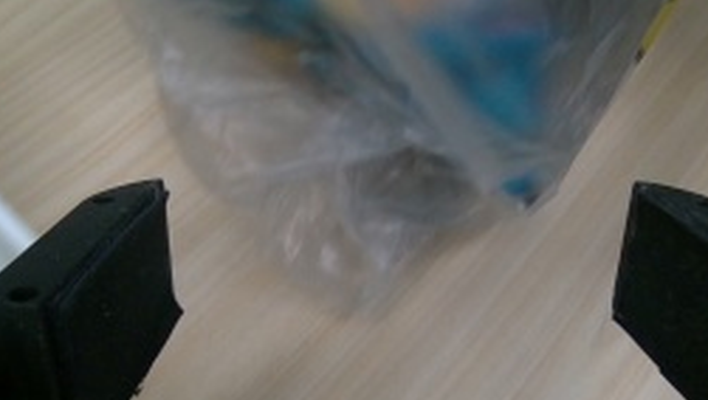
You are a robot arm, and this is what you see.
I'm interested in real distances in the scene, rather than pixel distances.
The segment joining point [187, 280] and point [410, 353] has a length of 0.09 meters.
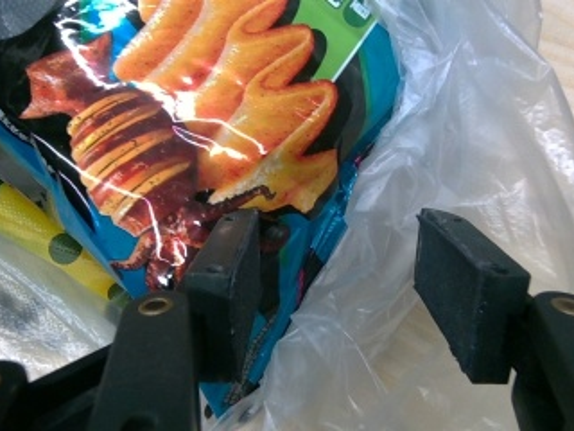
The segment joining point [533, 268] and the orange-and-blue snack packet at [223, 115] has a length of 0.12 meters.
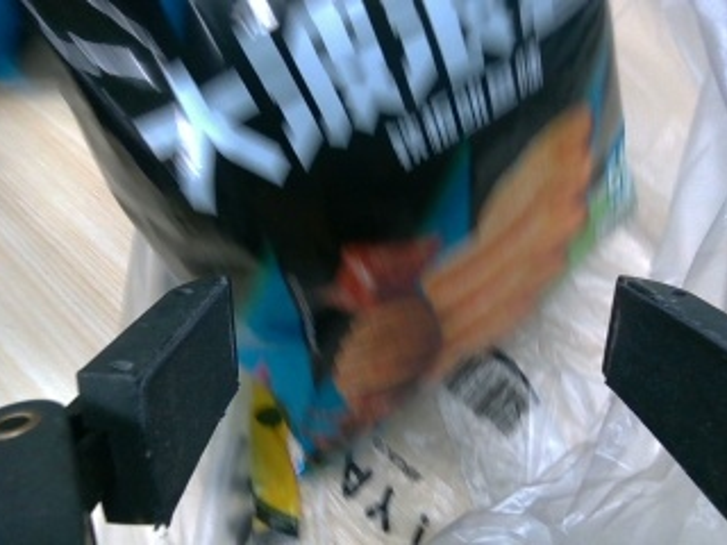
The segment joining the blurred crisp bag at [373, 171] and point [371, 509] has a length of 0.13 meters.
